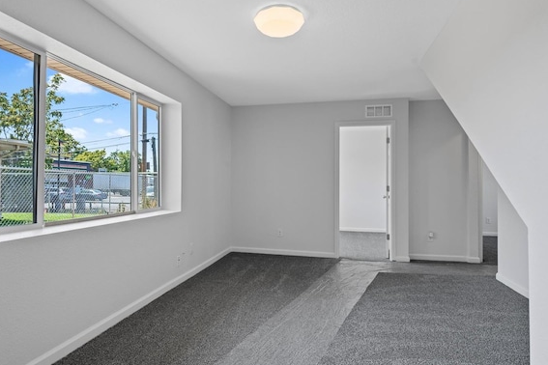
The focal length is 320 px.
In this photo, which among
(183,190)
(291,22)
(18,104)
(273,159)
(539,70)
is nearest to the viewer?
(539,70)

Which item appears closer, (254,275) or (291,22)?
(291,22)

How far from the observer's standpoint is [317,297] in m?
3.27

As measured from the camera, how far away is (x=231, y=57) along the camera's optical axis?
10.9 feet

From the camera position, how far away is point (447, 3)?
2388 millimetres

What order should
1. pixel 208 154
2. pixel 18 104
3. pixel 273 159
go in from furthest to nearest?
pixel 273 159
pixel 208 154
pixel 18 104

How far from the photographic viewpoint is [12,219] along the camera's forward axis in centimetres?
195

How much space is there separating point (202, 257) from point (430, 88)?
3.81 m

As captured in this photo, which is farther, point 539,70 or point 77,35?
point 77,35

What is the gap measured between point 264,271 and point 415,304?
1.84m

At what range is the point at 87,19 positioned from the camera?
2301 millimetres

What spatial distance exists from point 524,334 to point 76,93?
3.99 m

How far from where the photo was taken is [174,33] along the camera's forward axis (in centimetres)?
276

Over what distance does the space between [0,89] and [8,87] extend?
52mm

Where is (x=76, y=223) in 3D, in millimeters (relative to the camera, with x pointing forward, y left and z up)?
(2433, 1538, -321)

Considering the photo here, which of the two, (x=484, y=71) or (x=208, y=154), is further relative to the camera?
(x=208, y=154)

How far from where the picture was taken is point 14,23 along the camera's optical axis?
1.82 meters

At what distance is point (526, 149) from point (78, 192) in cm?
302

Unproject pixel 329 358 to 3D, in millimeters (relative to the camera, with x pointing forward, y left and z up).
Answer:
(2127, -368, -1186)

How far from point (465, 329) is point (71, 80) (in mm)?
3712

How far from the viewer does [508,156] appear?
6.34 ft

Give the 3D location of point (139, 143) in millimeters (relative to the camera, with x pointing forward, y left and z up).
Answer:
(3297, 1402, 405)

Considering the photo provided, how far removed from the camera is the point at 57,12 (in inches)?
80.8
